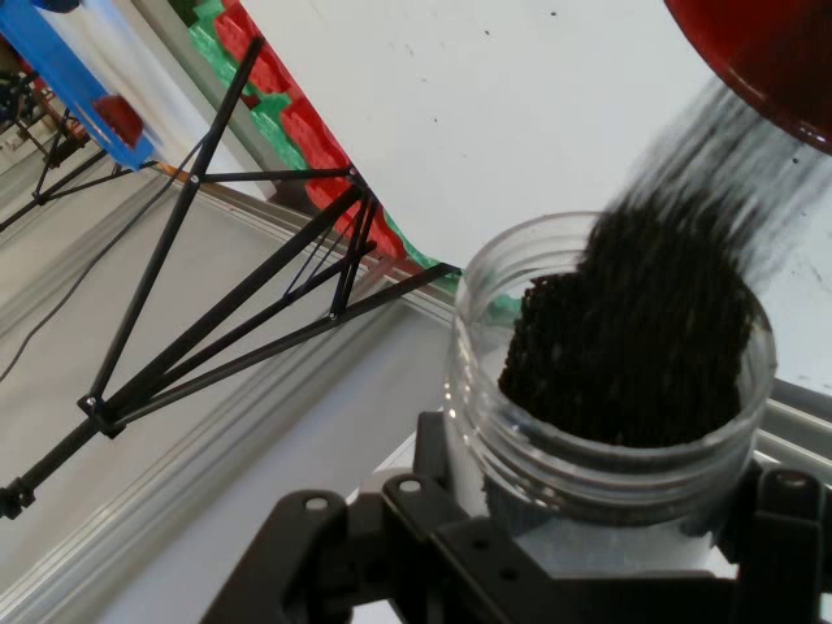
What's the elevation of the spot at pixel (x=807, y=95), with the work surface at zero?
roughly 52 mm

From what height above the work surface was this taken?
roughly 237 mm

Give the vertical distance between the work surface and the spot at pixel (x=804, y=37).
roughly 39 mm

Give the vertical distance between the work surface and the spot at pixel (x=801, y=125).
roughly 59 mm

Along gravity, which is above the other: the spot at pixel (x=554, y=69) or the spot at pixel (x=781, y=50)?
the spot at pixel (x=781, y=50)

